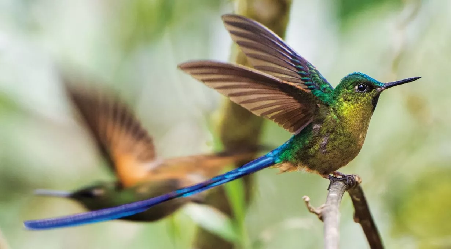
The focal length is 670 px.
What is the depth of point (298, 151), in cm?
24.4
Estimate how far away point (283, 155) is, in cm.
24.8
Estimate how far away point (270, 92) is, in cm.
22.6
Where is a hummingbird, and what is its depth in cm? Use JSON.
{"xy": [278, 103], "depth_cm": 22.9}
